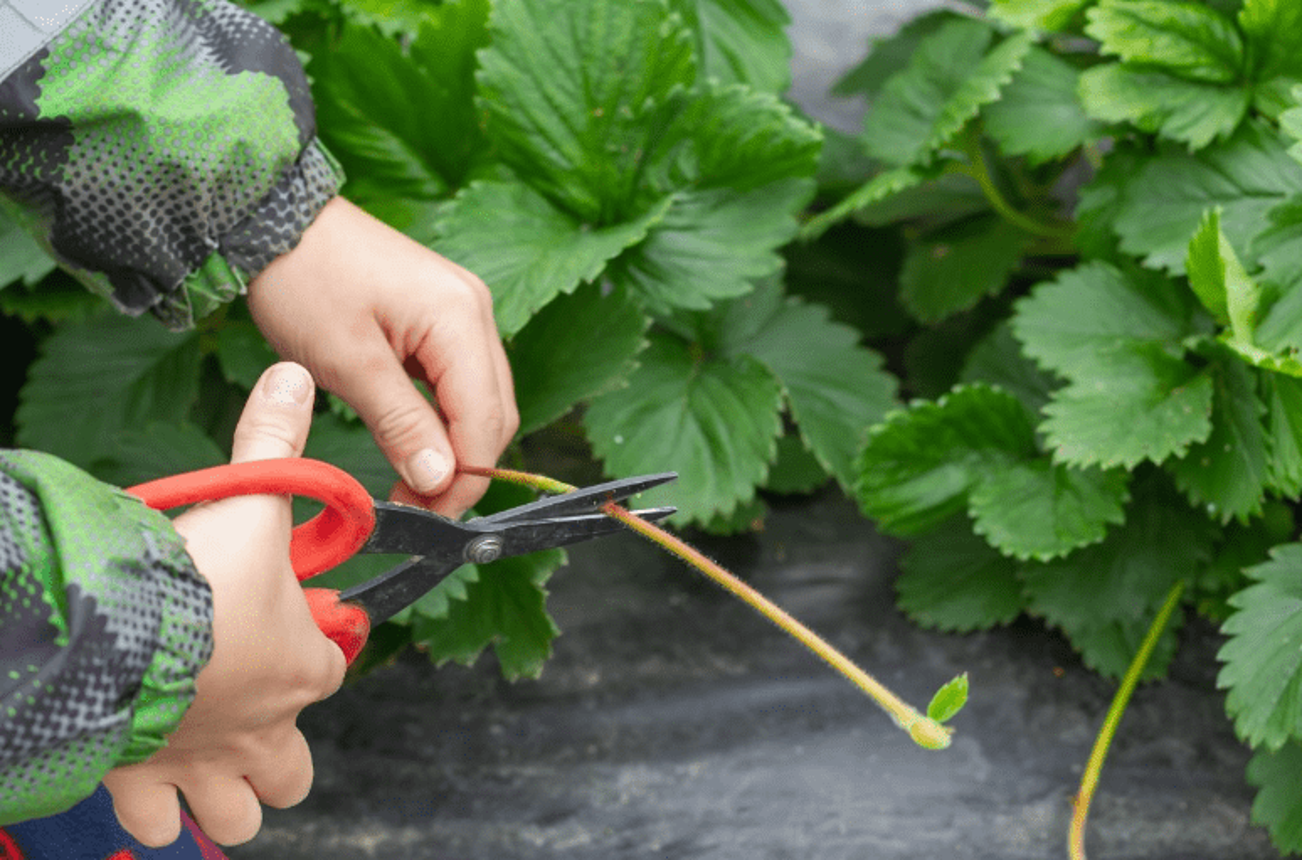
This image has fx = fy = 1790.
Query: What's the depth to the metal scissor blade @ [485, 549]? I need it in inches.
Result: 20.9 inches
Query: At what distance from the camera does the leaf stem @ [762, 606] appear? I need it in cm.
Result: 54.5 centimetres
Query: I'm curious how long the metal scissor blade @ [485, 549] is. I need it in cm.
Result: 10.4 centimetres
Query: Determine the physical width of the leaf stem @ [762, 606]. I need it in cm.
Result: 0.4 centimetres
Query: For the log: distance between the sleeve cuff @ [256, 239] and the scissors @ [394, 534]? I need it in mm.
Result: 108 millimetres
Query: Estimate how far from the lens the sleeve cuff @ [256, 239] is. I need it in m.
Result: 0.557 metres
